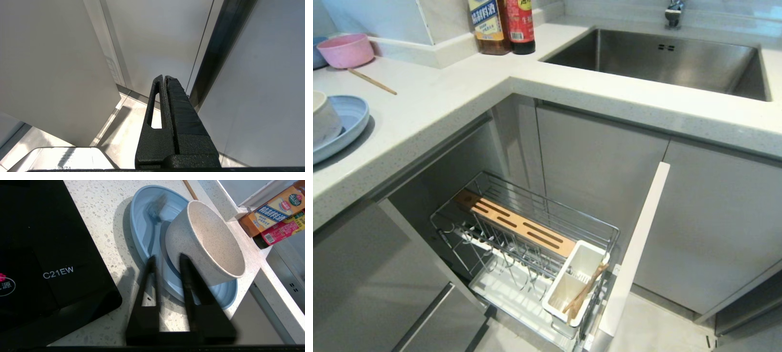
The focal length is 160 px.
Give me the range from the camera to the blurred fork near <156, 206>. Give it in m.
0.232
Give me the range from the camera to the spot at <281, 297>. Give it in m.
0.437
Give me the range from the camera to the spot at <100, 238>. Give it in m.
0.157
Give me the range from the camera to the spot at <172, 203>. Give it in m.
0.254
